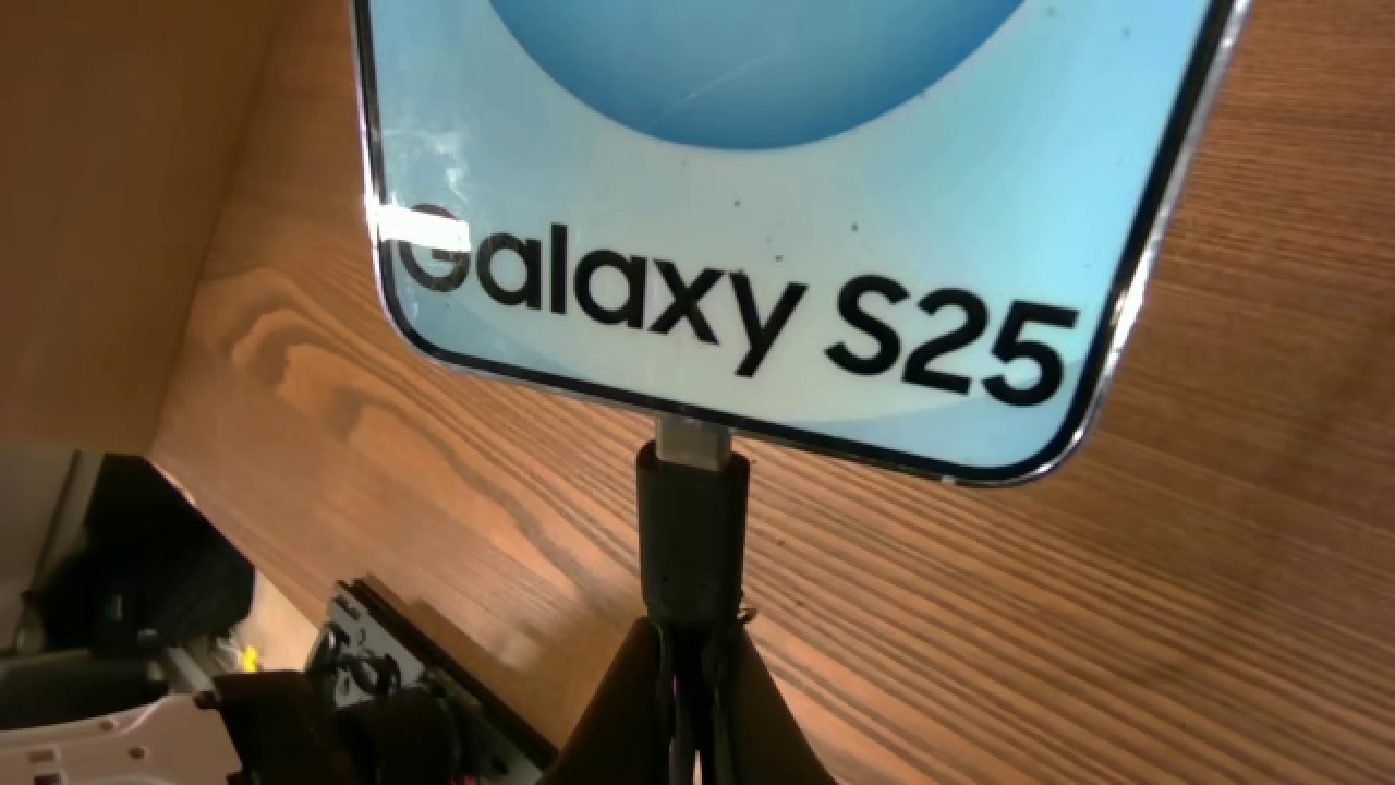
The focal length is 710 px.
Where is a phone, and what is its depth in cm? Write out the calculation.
Pixel: (777, 219)
Edges: (373, 243), (1158, 243)
Apparent size = 1158 - 373 = 785 px
Physical size ≈ 6.9 cm
Distance from the camera = focal length * physical size / apparent size = 710 * 6.9 / 785 = 6.2 cm
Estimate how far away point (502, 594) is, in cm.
44.6
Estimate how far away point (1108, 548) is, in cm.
27.9
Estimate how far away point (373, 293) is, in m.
0.561
